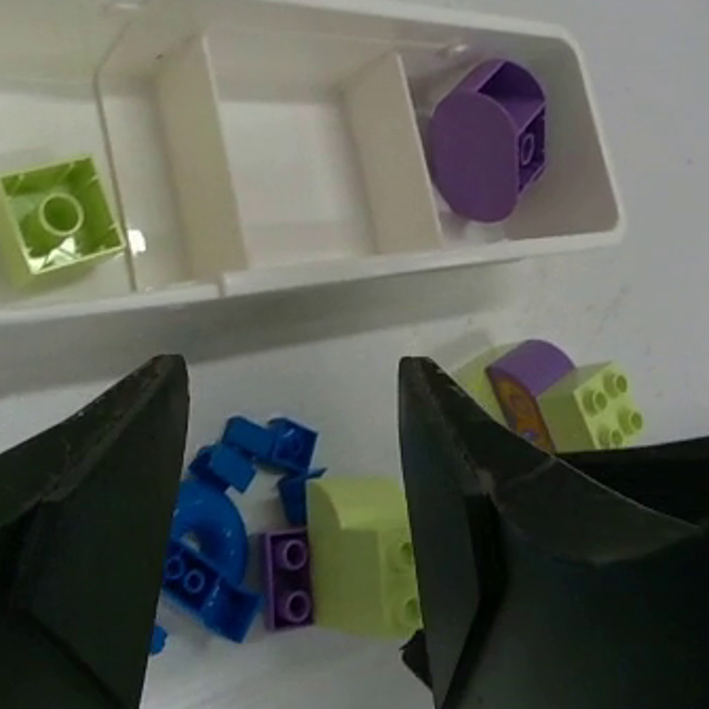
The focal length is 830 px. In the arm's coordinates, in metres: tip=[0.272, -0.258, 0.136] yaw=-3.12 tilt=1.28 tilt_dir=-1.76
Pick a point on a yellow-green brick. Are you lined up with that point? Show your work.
Yellow-green brick: pixel (366, 593)
Where the gripper would land if lowered vertically: (72, 451)
Gap right in the picture ≈ 0.079 m
Gap up in the picture ≈ -0.042 m
Picture right, in the arm's axes = (cos(yaw), sin(yaw)) = (cos(-3.12), sin(-3.12)) = (-1.000, -0.022)
Picture up, in the arm's axes = (-sin(yaw), cos(yaw)) = (0.022, -1.000)
Move = gap right · picture right + gap up · picture up = 0.079 · (-1.000, -0.022) + (-0.042) · (0.022, -1.000) = (-0.080, 0.040) m
Target = tip + move = (0.272, -0.258) + (-0.080, 0.040) = (0.192, -0.218) m
Length of the move = √((-0.080)² + 0.040²) = 0.089 m
Lined up (within 0.02 m)? 0.089 ≥ 0.02, so no
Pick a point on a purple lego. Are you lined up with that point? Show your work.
Purple lego: pixel (285, 547)
Where the gripper would land if lowered vertically: (72, 451)
Gap right in the picture ≈ 0.065 m
Gap up in the picture ≈ -0.027 m
Picture right, in the arm's axes = (cos(yaw), sin(yaw)) = (cos(-3.12), sin(-3.12)) = (-1.000, -0.022)
Picture up, in the arm's axes = (-sin(yaw), cos(yaw)) = (0.022, -1.000)
Move = gap right · picture right + gap up · picture up = 0.065 · (-1.000, -0.022) + (-0.027) · (0.022, -1.000) = (-0.066, 0.026) m
Target = tip + move = (0.272, -0.258) + (-0.066, 0.026) = (0.206, -0.232) m
Length of the move = √((-0.066)² + 0.026²) = 0.071 m
Lined up (within 0.02 m)? 0.071 ≥ 0.02, so no
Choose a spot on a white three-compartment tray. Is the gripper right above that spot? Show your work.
White three-compartment tray: pixel (243, 112)
Where the gripper would land if lowered vertically: (72, 451)
Gap right in the picture ≈ 0.051 m
Gap up in the picture ≈ 0.131 m
Picture right, in the arm's axes = (cos(yaw), sin(yaw)) = (cos(-3.12), sin(-3.12)) = (-1.000, -0.022)
Picture up, in the arm's axes = (-sin(yaw), cos(yaw)) = (0.022, -1.000)
Move = gap right · picture right + gap up · picture up = 0.051 · (-1.000, -0.022) + 0.131 · (0.022, -1.000) = (-0.048, -0.132) m
Target = tip + move = (0.272, -0.258) + (-0.048, -0.132) = (0.224, -0.390) m
Length of the move = √((-0.048)² + (-0.132)²) = 0.140 m
Lined up (within 0.02 m)? 0.140 ≥ 0.02, so no
